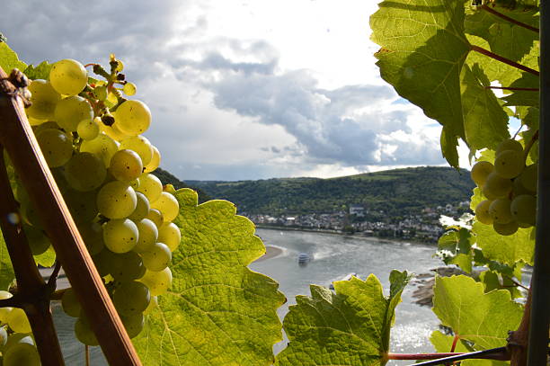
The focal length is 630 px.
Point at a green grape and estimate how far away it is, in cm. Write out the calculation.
Location: (84, 172)
Edges: (65, 170), (106, 174)
Size in the image = √((106 − 65)² + (174 − 170)²) = 41 px
True size ≈ 1.8 cm
Distance from the camera = focal length × true size ÷ size in the image = 630 × 1.8 ÷ 41 = 27.7 cm
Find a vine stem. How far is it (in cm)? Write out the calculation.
Location: (503, 59)
Edges: (470, 46), (539, 74)
Size in the image = √((539 − 470)² + (74 − 46)²) = 74 px
True size ≈ 4.7 cm
Distance from the camera = focal length × true size ÷ size in the image = 630 × 4.7 ÷ 74 = 40.0 cm
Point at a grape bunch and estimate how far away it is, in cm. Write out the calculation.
Location: (105, 187)
Edges: (73, 60), (137, 333)
Size in the image = √((137 − 73)² + (333 − 60)²) = 280 px
True size ≈ 12.5 cm
Distance from the camera = focal length × true size ÷ size in the image = 630 × 12.5 ÷ 280 = 28.1 cm
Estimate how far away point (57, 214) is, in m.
0.222
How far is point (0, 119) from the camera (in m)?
0.223
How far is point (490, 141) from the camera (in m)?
0.467
